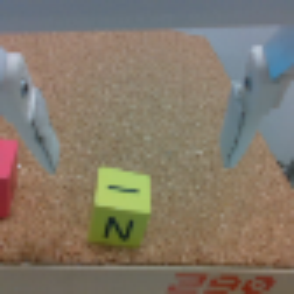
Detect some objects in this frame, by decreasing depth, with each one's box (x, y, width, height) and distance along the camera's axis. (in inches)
- red block: [0, 140, 18, 77]; 9.1 in
- yellow-green cube: [88, 168, 62, 80]; 8.6 in

